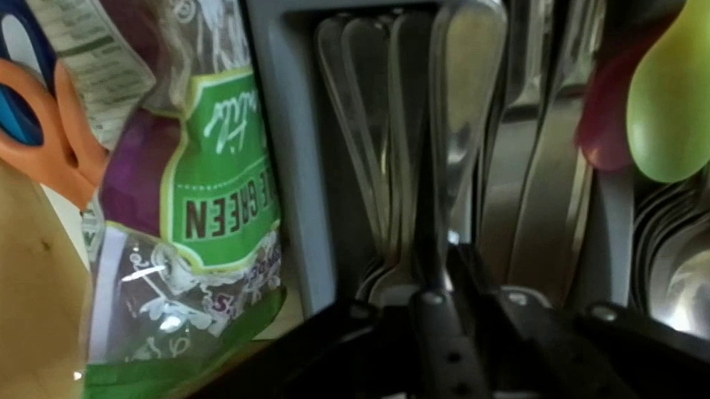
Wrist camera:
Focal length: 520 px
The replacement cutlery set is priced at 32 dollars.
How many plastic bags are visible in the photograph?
There is one plastic bag visible.
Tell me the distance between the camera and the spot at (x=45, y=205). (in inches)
That's 10.7 inches.
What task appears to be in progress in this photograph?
Handling cutlery in a tray
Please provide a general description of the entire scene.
A grey tray holds metal cutlery in separate compartments, with brightly coloured utensils at the upper right. To the left of the tray lie a transparent bag with a green label and an orange looped handle. A black gripper reaches in from the bottom of the view.
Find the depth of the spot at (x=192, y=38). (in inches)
Maybe 5.6 inches.
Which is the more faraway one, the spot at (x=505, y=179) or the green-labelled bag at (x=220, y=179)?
The spot at (x=505, y=179) sits farther back.
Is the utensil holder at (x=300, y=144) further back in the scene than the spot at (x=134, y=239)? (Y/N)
Y
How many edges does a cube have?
A cube has twelve edges.
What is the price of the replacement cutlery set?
The replacement cutlery set is priced at 32 dollars.
